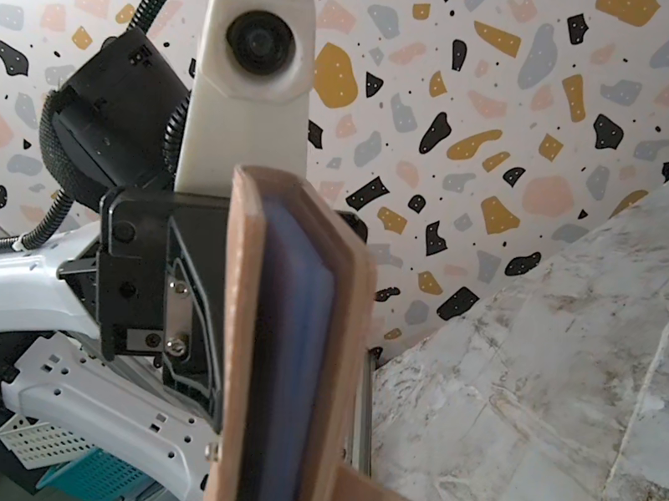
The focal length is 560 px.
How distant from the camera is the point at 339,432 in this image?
89mm

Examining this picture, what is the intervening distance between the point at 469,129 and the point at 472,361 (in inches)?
10.24

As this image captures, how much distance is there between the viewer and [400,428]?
615 millimetres

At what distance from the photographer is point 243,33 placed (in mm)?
186

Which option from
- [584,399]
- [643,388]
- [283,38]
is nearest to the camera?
[283,38]

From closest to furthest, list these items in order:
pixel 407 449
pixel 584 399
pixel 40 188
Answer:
pixel 584 399 < pixel 407 449 < pixel 40 188

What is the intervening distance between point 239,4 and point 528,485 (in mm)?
411

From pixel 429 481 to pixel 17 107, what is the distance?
64.3cm

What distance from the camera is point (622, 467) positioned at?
400 mm

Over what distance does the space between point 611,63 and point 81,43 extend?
1.995ft

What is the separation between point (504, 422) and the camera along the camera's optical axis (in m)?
0.512

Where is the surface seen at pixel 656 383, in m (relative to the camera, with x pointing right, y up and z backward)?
(0.257, -0.101, -0.434)

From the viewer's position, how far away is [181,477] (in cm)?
46.3

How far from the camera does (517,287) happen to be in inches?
25.91

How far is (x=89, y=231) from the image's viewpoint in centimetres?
37.1

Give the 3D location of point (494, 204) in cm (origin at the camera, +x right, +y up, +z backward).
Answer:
(20.3, 5.0, -71.3)

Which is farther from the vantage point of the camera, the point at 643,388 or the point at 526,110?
the point at 526,110

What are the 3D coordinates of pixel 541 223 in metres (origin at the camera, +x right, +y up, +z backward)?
(0.264, 0.029, -0.716)

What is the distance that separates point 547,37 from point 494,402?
0.382 metres

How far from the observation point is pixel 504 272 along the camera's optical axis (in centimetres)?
74.6

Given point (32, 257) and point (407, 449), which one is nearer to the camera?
point (32, 257)

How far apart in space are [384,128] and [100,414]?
0.434 m

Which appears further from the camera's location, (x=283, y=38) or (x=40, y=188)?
(x=40, y=188)
